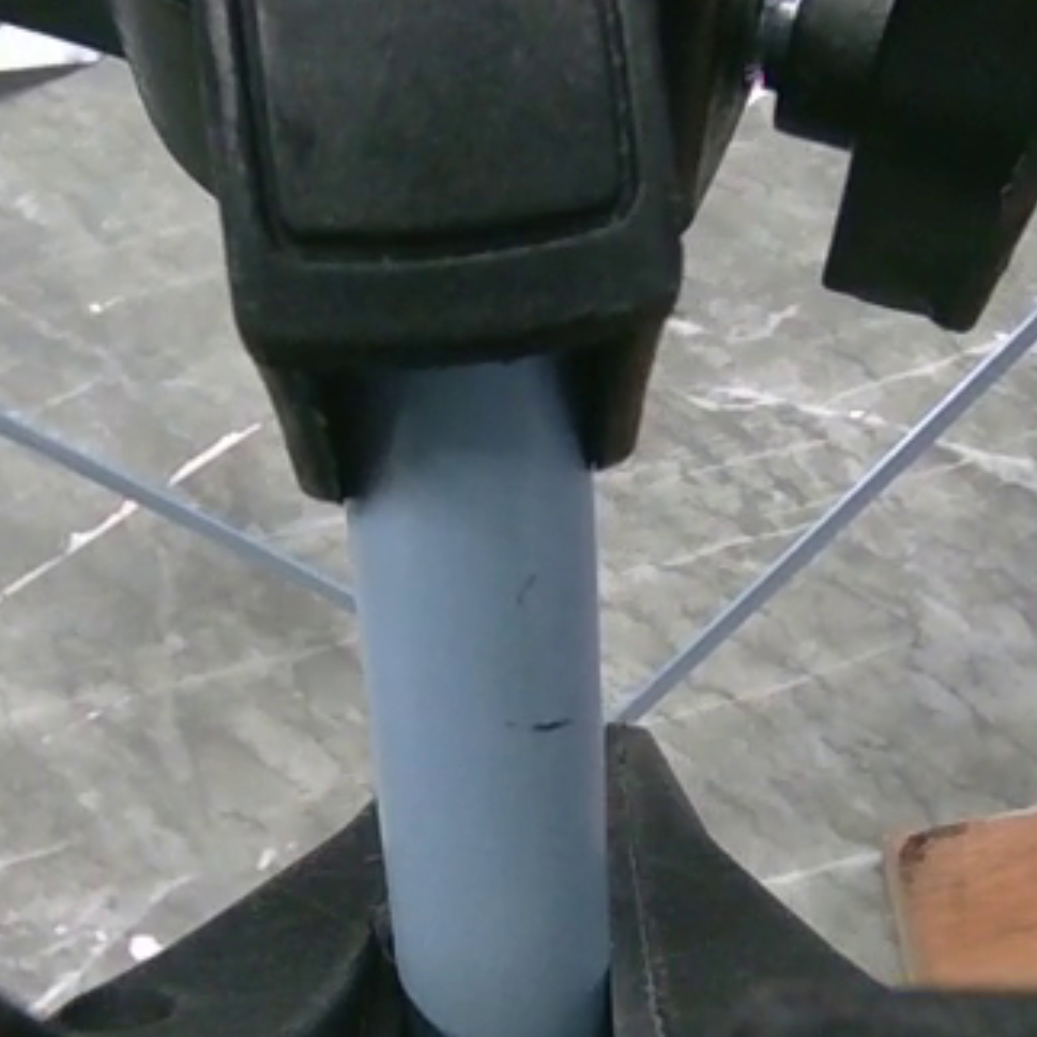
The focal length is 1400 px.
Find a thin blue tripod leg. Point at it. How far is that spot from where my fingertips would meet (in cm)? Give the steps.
Where the fingertips would meet: pixel (545, 757), depth ~ 14.9 cm
Thin blue tripod leg: pixel (476, 499), depth ~ 7.4 cm
Forward = object depth - fingertip depth = 7.4 - 14.9 = -7.5 cm
Right of the fingertips ~ -0.1 cm
Down from the fingertips ~ -2.3 cm
Total distance = sqrt(forward**2 + right**2 + down**2) = sqrt((-7.5)**2 + (-0.1)**2 + (-2.3)**2) = 7.8 cm
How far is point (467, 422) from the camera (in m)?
0.07
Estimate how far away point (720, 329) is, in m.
0.33
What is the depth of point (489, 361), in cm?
6.6
